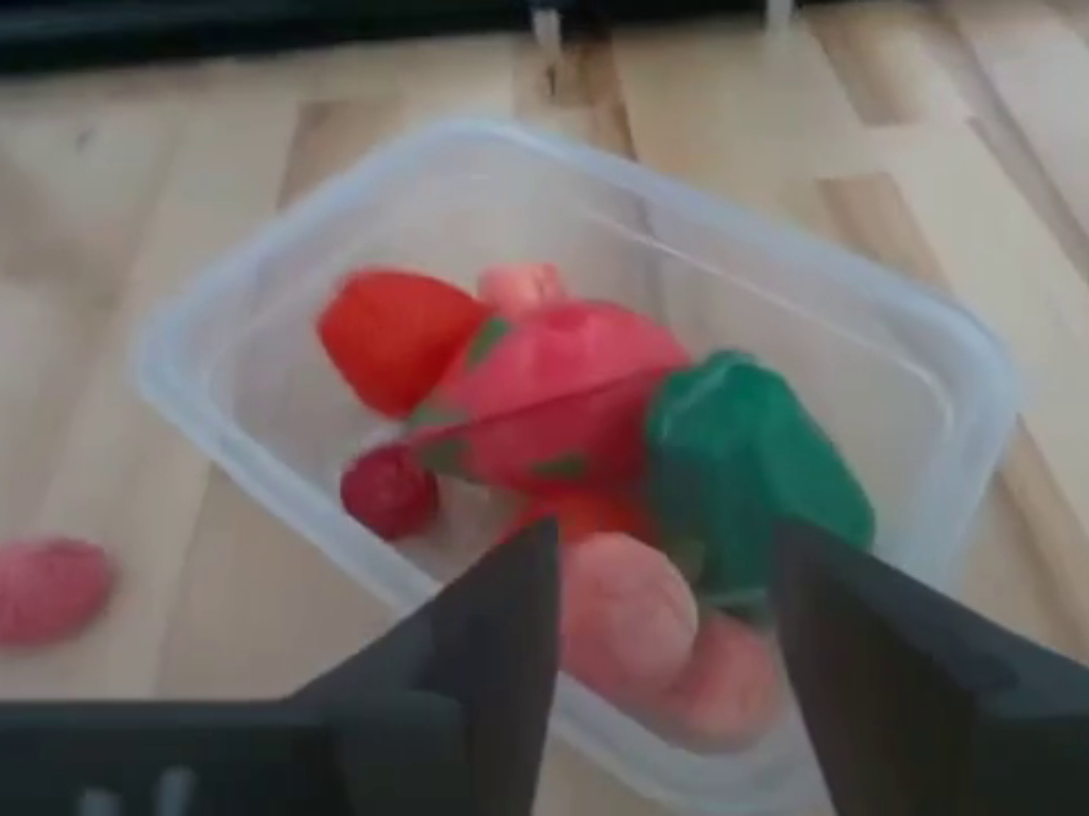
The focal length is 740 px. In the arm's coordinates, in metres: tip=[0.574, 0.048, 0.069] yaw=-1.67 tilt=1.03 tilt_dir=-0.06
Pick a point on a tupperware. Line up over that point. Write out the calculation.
Tupperware: at (484, 193)
Where the gripper would land: (675, 634)
Error right in the picture ≈ -0.061 m
Error up in the picture ≈ 0.180 m
Picture right, in the arm's axes = (cos(yaw), sin(yaw)) = (cos(-1.67), sin(-1.67)) = (-0.099, -0.995)
Picture up, in the arm's axes = (-sin(yaw), cos(yaw)) = (0.995, -0.099)
Move = error right * picture right + error up * picture up = -0.061 * (-0.099, -0.995) + 0.180 * (0.995, -0.099) = (0.185, 0.043) m
Target = tip + move = (0.574, 0.048) + (0.185, 0.043) = (0.759, 0.091) m
Distance to move = sqrt(0.185^2 + 0.043^2) = 0.190 m
Already lined up (within 0.02 m)? 0.190 >= 0.02, so no
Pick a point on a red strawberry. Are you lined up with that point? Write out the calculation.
Red strawberry: at (389, 486)
Where the gripper would land: (675, 634)
Error right in the picture ≈ -0.066 m
Error up in the picture ≈ 0.042 m
Picture right, in the arm's axes = (cos(yaw), sin(yaw)) = (cos(-1.67), sin(-1.67)) = (-0.099, -0.995)
Picture up, in the arm's axes = (-sin(yaw), cos(yaw)) = (0.995, -0.099)
Move = error right * picture right + error up * picture up = -0.066 * (-0.099, -0.995) + 0.042 * (0.995, -0.099) = (0.048, 0.062) m
Target = tip + move = (0.574, 0.048) + (0.048, 0.062) = (0.622, 0.110) m
Distance to move = sqrt(0.048^2 + 0.062^2) = 0.078 m
Lined up (within 0.02 m)? 0.078 >= 0.02, so no
